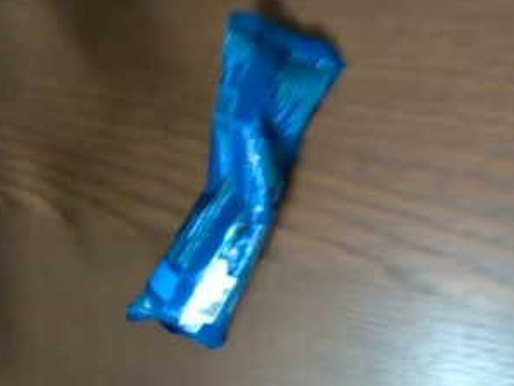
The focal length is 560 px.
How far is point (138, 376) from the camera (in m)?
0.384
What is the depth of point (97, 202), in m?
0.372
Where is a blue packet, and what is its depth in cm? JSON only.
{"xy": [280, 64], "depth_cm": 27.1}
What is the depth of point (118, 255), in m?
0.372
